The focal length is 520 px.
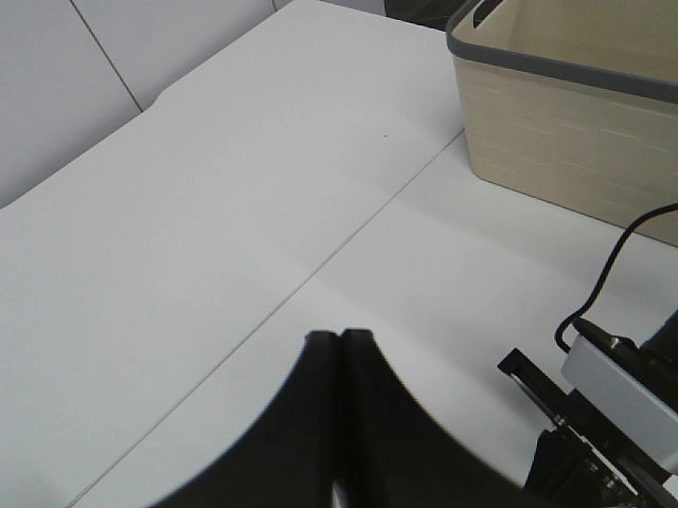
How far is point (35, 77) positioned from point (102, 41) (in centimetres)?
13.2

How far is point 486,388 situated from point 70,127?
0.860 meters

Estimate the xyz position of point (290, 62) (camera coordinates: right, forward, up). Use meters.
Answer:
(-0.089, 1.002, 0.322)

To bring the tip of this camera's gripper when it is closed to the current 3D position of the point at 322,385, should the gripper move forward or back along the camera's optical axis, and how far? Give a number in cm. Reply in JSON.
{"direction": "back", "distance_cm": 3.0}

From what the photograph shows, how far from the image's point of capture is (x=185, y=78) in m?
1.058

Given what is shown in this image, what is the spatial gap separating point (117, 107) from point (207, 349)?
0.614 meters

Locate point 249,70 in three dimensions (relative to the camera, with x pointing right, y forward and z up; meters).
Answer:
(-0.171, 1.022, 0.313)

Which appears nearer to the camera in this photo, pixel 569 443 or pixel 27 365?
pixel 569 443

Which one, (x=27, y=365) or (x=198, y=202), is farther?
(x=198, y=202)

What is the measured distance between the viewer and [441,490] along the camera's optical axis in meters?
0.062

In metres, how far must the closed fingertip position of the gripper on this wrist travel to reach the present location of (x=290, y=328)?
0.507

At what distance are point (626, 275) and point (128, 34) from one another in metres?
0.910

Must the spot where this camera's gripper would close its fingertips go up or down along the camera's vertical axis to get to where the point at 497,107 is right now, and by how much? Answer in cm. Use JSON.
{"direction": "up", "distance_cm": 16.8}

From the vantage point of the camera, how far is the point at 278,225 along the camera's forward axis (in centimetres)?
73.2

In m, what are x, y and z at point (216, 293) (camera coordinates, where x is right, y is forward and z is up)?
(-0.157, 0.680, -0.081)

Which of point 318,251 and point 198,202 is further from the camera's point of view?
point 198,202

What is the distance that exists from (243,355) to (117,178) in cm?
45.5

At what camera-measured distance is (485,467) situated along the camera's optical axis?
0.225ft

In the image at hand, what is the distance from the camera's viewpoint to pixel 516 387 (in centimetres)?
51.0

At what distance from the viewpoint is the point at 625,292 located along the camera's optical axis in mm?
546

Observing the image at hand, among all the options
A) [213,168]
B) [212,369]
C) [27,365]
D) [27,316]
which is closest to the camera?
[212,369]

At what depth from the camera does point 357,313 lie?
609mm

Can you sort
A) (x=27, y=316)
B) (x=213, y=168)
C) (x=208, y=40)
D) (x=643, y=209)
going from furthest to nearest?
(x=208, y=40), (x=213, y=168), (x=27, y=316), (x=643, y=209)

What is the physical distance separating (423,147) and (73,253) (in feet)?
1.801

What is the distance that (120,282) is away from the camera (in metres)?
0.736

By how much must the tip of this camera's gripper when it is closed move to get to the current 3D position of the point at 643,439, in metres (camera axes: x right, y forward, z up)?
(0.175, 0.180, -0.088)

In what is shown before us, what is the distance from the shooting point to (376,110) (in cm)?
84.5
